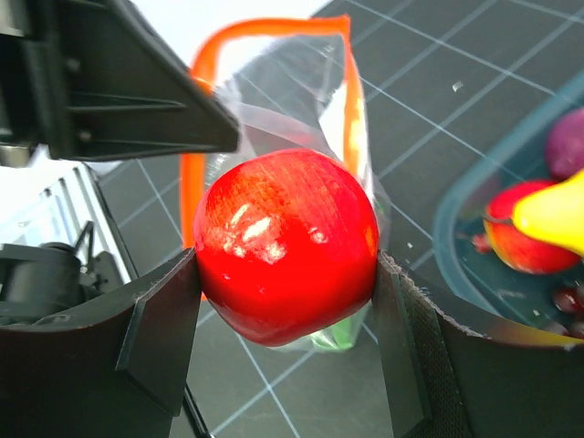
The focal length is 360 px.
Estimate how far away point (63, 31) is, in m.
0.131
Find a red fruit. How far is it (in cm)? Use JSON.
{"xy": [286, 234], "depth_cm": 11.6}
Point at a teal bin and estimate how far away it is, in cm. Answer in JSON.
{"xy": [520, 297], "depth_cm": 30.9}
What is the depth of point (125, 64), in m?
0.147
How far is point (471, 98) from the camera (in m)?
0.421
